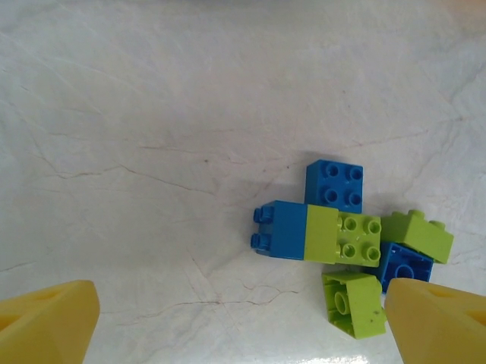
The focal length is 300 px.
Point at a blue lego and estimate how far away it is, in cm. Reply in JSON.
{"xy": [282, 220], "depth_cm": 16.5}
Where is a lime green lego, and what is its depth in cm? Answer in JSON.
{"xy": [427, 236], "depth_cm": 18.1}
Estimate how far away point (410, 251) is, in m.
0.183
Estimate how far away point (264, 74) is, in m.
0.214
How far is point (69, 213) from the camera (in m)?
0.175
